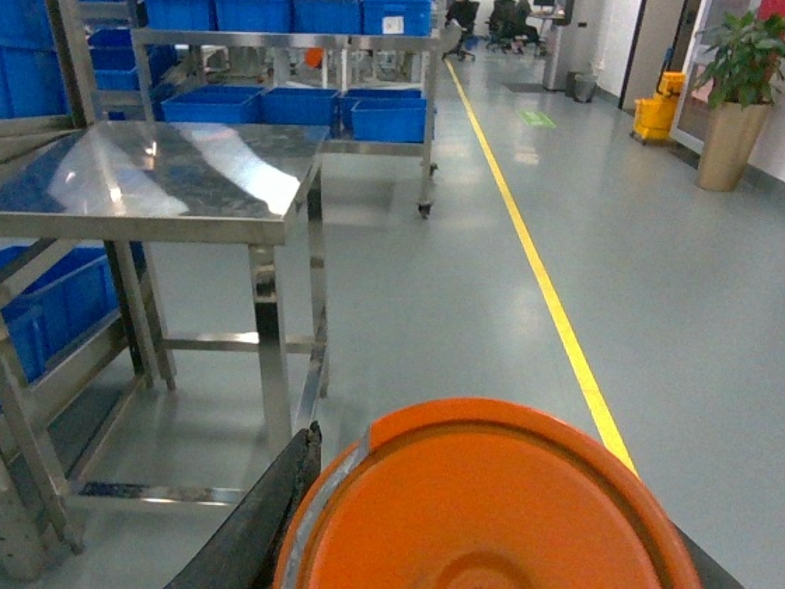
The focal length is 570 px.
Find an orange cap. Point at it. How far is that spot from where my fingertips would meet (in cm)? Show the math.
Where the fingertips would meet: at (424, 444), depth ≈ 10.1 cm
Orange cap: at (491, 530), depth ≈ 6.4 cm
Ahead = object depth − fingertip depth = 6.4 − 10.1 = -3.7 cm
Right of the fingertips ≈ 0.4 cm
Down from the fingertips ≈ 0.2 cm
Total distance = √(ahead² + right² + down²) = √((-3.7)² + 0.4² + 0.2²) = 3.7 cm
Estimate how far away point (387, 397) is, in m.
1.717
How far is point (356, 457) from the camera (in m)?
0.070
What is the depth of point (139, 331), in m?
1.574
